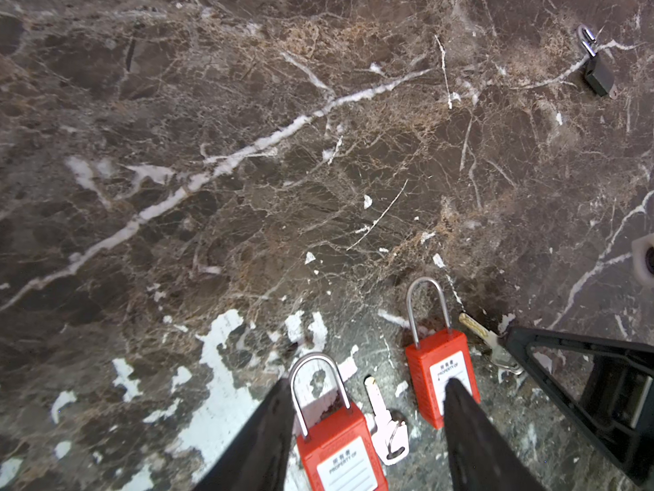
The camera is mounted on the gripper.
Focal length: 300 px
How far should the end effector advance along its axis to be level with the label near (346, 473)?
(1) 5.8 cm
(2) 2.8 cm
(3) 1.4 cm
(2)
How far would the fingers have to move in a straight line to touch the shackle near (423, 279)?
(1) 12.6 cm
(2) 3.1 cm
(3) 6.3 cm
(1)
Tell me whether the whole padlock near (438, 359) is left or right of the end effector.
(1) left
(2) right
(2)
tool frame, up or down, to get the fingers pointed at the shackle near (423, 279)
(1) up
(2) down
(2)
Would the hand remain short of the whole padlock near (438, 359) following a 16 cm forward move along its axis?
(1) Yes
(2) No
(2)
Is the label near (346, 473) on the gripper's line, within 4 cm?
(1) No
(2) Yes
(1)
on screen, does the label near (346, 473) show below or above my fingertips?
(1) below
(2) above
(1)
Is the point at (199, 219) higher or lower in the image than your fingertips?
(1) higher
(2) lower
(1)
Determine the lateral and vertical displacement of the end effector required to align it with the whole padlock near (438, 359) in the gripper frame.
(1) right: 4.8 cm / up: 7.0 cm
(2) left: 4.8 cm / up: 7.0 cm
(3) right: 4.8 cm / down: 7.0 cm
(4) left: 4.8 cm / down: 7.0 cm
(3)
